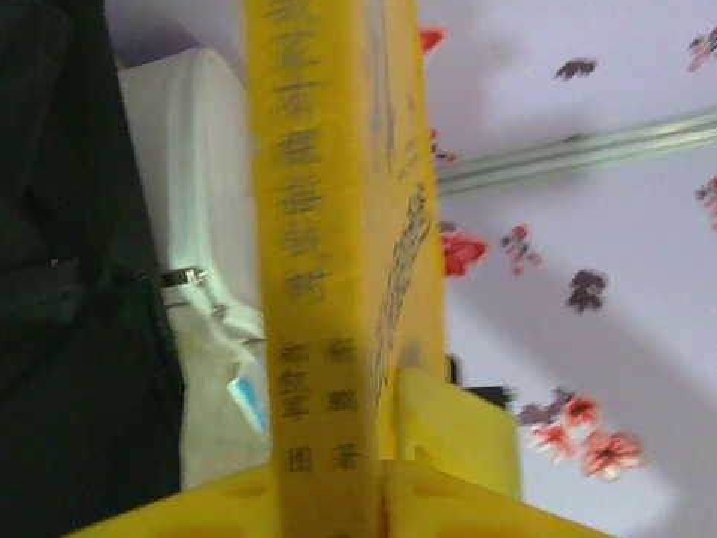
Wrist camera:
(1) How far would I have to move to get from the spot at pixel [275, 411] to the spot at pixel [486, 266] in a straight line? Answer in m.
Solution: approx. 0.760 metres
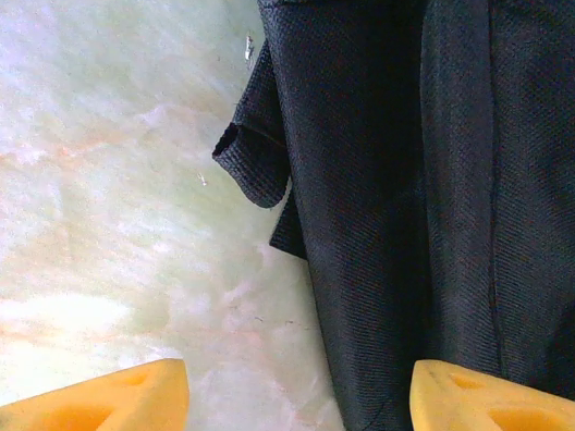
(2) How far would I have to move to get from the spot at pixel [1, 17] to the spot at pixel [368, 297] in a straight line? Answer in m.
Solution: approx. 0.114 metres
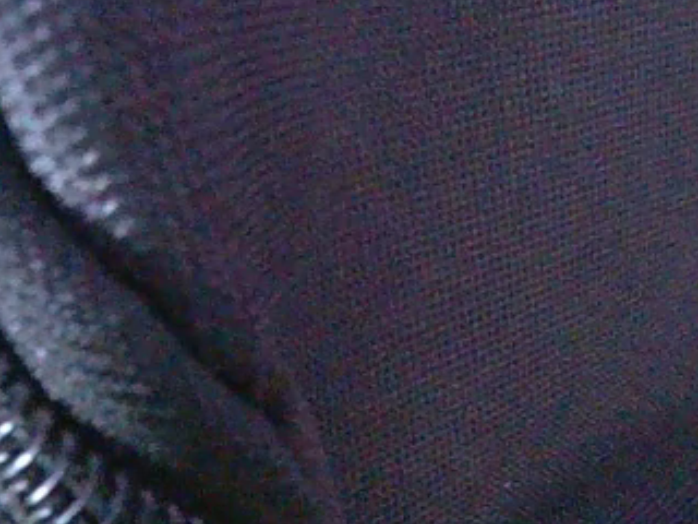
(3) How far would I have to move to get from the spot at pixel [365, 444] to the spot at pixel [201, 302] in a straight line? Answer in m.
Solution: approx. 0.068 metres
